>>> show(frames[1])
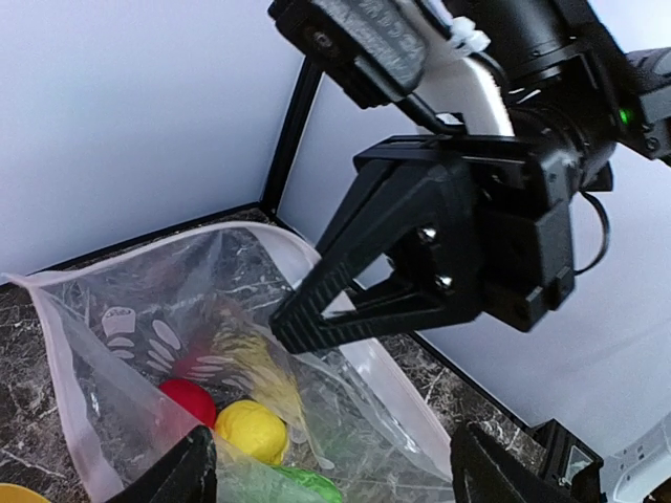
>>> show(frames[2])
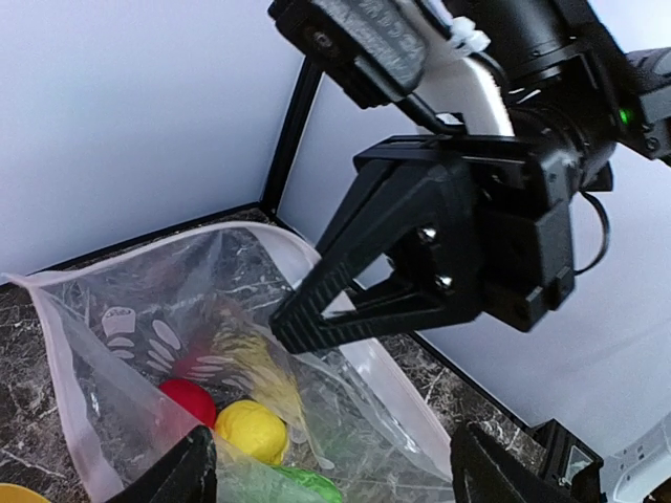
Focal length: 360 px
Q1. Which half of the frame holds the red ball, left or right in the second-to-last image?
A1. Left.

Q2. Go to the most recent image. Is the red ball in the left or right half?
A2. Left.

